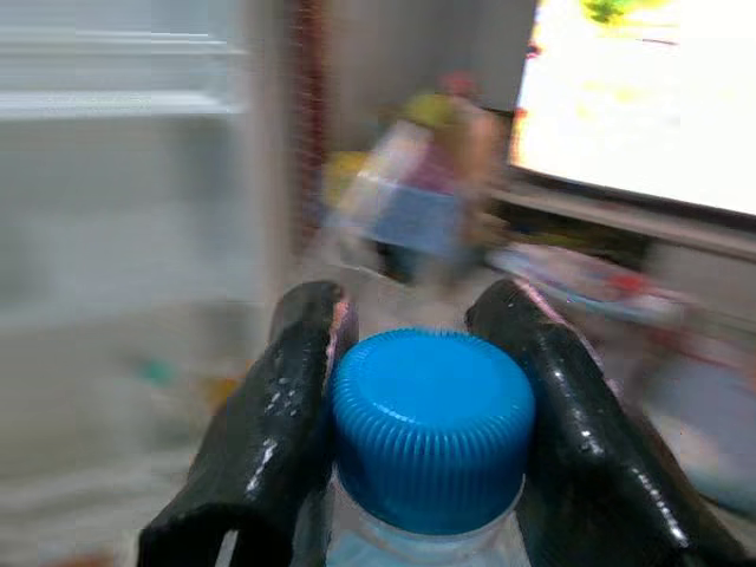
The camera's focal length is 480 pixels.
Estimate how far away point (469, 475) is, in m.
0.062
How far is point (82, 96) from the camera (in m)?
0.413
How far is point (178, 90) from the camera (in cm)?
43.5
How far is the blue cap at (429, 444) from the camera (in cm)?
7.1
